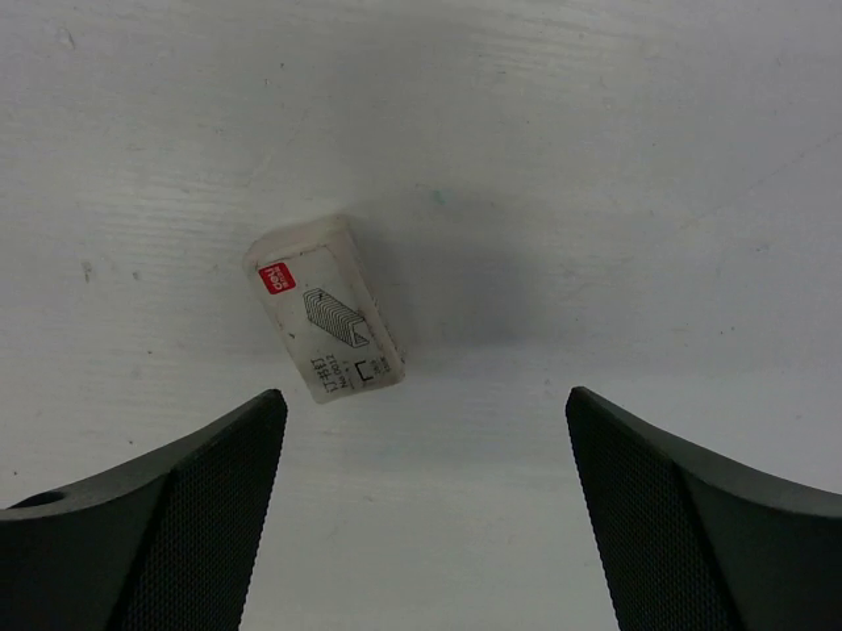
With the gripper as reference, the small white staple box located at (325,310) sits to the left.
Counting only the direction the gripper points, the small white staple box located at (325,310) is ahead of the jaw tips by 0.7 inches.
